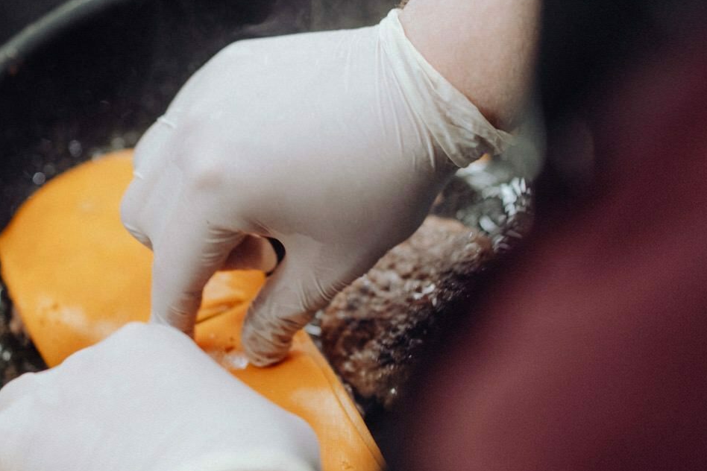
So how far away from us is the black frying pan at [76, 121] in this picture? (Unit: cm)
Approximately 42.5 cm
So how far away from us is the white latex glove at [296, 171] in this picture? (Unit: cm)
Approximately 31.4 cm
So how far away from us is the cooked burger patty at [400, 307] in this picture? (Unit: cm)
Approximately 39.1 cm
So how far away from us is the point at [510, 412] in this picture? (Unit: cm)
Approximately 16.6 cm
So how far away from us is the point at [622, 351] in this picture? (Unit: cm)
Approximately 15.8 cm
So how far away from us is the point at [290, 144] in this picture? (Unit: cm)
Approximately 31.4 cm
